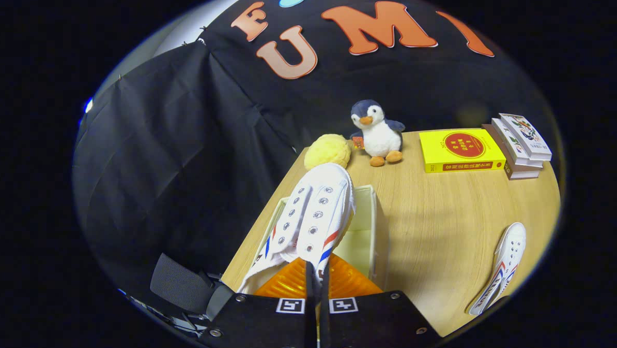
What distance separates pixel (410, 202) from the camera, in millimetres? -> 353 mm
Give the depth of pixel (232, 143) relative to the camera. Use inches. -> 38.3 in
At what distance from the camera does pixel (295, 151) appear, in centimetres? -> 116.0 cm
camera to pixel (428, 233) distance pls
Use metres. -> 0.271 m
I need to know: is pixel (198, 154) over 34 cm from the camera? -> Yes
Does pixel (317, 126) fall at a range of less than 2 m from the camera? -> Yes
